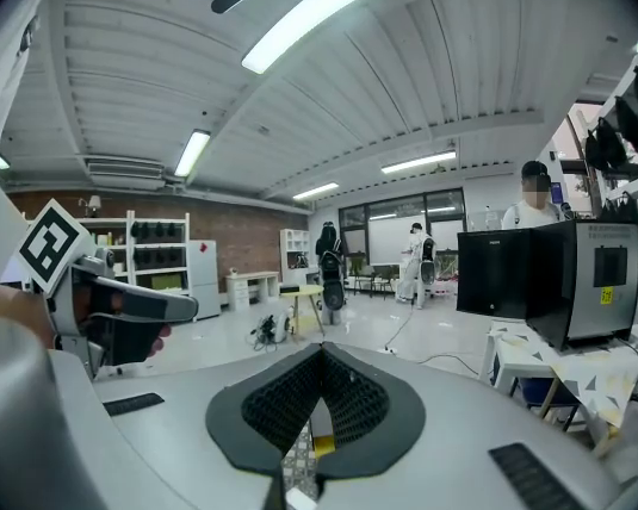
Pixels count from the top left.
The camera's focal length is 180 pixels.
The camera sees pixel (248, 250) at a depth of 441 cm.
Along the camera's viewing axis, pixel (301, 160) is 315 cm out.
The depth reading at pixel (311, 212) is 571 cm.
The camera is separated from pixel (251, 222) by 448 cm.
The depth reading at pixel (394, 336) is 216 cm.
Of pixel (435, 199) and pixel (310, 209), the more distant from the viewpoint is pixel (310, 209).
